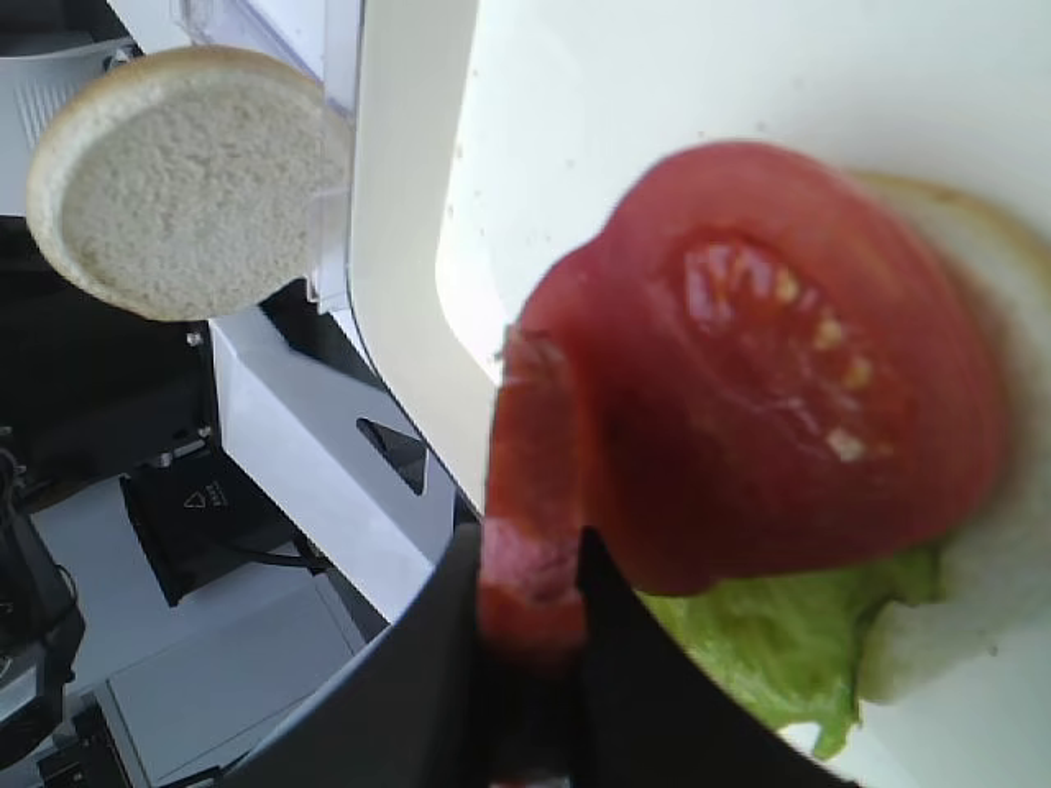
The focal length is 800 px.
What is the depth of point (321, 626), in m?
2.985
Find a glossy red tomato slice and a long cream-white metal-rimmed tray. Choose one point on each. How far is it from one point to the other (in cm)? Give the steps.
Glossy red tomato slice: at (785, 389), depth ≈ 10.5 cm
Long cream-white metal-rimmed tray: at (513, 115), depth ≈ 18.5 cm
Gap across the image ≈ 7.2 cm
Depth gap = 18.5 − 10.5 = 8.0 cm
Straight-line distance = √(gap across the image² + depth gap²) = √(7.2² + 8.0²) = 10.8 cm
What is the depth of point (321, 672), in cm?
289.0
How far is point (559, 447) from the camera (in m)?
0.090
